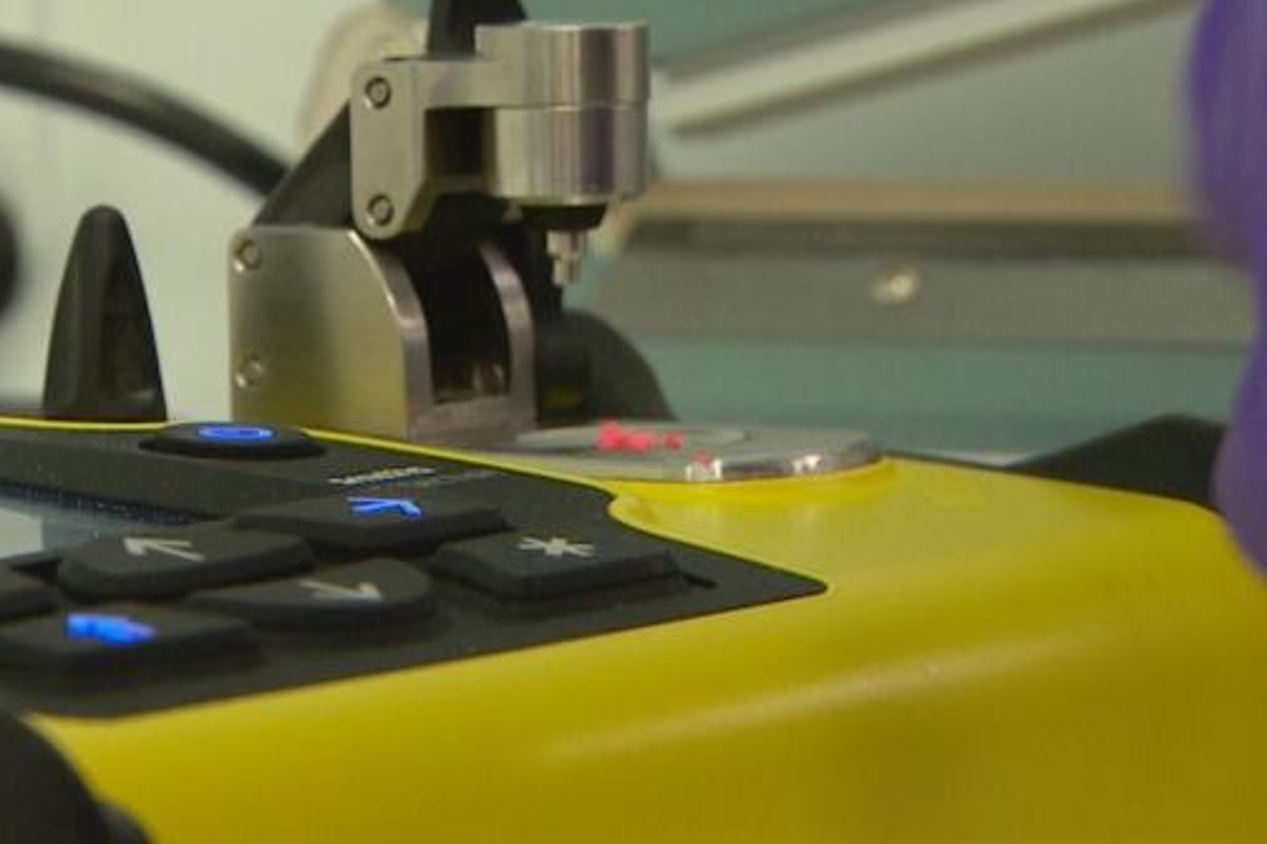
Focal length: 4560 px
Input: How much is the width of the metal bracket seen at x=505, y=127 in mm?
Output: Measured across, the metal bracket seen at x=505, y=127 comes to 32 mm.
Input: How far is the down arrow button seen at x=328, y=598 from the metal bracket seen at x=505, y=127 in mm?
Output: Measured point to point, the down arrow button seen at x=328, y=598 and the metal bracket seen at x=505, y=127 are 111 mm apart.
